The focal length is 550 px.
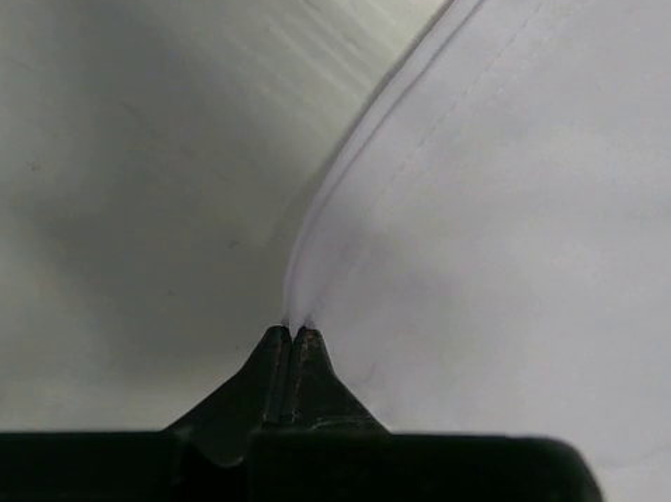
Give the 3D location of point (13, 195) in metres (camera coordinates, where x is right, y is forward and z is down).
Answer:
(-0.078, 0.130, -0.013)

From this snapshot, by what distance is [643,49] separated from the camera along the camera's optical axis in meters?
0.123

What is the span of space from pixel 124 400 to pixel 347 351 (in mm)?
75

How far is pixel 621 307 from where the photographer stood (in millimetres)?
167

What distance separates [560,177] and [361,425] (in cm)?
9.0

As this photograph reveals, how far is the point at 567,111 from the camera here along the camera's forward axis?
0.130 meters

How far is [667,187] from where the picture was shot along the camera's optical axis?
14.3 centimetres

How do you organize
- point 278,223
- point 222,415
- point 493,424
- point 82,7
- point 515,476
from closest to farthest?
point 515,476 < point 222,415 < point 82,7 < point 278,223 < point 493,424

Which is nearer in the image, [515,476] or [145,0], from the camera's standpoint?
[515,476]

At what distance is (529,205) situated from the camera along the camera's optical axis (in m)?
0.144

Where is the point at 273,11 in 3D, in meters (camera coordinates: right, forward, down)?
(-0.013, 0.113, -0.048)

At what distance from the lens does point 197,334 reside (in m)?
0.161

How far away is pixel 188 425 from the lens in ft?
0.264

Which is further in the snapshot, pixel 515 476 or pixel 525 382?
pixel 525 382

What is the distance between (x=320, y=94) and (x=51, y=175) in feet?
0.218

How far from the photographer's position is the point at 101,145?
125 mm

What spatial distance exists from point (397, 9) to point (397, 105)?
0.067 feet

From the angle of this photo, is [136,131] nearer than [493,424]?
Yes

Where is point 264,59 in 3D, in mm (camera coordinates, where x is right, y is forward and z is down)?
(-15, 118, -40)

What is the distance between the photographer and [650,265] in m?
0.159

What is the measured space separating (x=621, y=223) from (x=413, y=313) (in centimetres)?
6.1

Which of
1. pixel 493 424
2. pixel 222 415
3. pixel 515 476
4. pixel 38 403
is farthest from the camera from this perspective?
pixel 493 424

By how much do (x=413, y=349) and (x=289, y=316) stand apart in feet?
0.135
